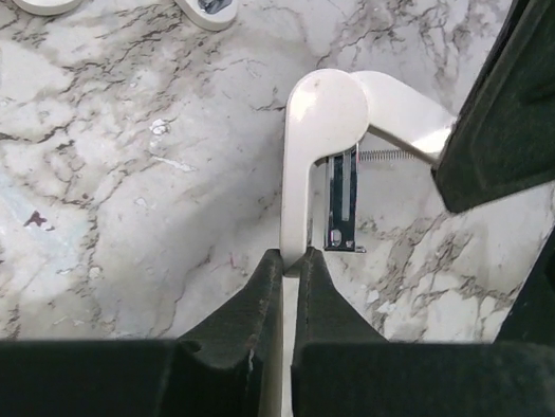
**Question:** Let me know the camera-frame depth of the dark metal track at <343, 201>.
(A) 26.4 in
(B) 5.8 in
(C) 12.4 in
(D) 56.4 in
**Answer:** (B)

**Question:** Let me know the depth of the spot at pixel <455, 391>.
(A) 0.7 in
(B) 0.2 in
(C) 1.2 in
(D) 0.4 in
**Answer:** (C)

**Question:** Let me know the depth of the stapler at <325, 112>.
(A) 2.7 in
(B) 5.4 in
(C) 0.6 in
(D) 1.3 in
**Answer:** (B)

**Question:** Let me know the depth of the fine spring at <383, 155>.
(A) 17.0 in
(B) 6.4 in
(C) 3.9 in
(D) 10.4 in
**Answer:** (D)

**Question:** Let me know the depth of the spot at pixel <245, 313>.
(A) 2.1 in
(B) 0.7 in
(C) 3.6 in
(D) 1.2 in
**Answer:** (C)

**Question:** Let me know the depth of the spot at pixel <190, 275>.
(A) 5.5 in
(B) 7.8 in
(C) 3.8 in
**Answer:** (B)

